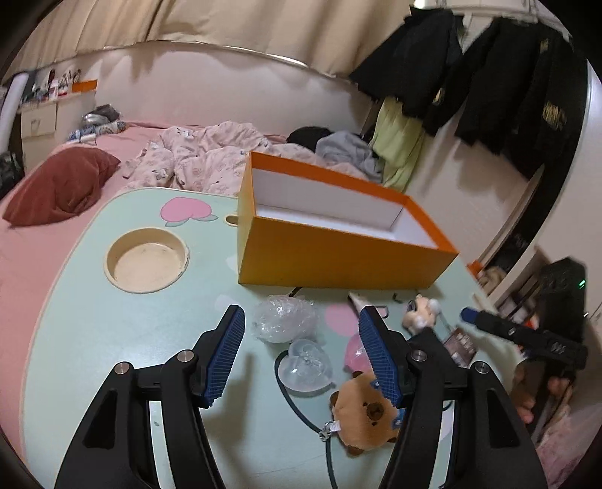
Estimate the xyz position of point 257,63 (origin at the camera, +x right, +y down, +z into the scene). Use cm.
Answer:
(-24.8, -109.9, 100.3)

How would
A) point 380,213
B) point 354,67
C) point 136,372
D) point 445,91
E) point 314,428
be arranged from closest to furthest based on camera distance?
point 136,372 → point 314,428 → point 380,213 → point 445,91 → point 354,67

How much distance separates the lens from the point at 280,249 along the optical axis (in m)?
0.17

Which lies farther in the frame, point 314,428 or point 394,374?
point 314,428

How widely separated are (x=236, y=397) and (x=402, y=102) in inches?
45.44

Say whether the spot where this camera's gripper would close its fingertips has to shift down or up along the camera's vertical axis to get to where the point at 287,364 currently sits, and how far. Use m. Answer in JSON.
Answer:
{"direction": "down", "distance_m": 0.041}

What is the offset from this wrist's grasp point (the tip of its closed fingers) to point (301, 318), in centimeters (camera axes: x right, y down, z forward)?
(0.1, 0.7, 1.0)

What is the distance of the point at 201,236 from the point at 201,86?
4.412 feet

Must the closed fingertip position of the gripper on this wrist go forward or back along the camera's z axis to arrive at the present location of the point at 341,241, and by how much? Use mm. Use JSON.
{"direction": "forward", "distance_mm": 39}

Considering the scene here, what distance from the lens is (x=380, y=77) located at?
3.051 feet

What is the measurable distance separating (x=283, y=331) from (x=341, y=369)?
57 millimetres

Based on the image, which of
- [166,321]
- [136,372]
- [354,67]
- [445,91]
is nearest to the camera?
[136,372]

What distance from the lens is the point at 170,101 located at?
39.92 inches

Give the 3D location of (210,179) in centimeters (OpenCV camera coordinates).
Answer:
(-23.2, -18.6, 54.5)

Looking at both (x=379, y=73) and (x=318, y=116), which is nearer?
(x=379, y=73)

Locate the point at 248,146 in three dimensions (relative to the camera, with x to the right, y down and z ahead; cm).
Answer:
(-23.7, -47.6, 95.5)

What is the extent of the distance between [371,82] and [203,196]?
1234 mm

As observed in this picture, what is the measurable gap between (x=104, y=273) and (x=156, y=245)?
0.06m

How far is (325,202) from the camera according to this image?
29.6 cm

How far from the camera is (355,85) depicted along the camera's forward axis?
3.918 ft

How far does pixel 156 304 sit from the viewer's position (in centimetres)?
14.1

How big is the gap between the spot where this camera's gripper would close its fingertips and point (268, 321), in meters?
0.02

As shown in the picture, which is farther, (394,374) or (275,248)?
(275,248)

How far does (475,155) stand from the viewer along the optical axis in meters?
0.68

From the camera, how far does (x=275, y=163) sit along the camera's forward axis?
245mm

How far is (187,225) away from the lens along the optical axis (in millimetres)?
215

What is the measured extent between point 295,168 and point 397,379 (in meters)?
0.24
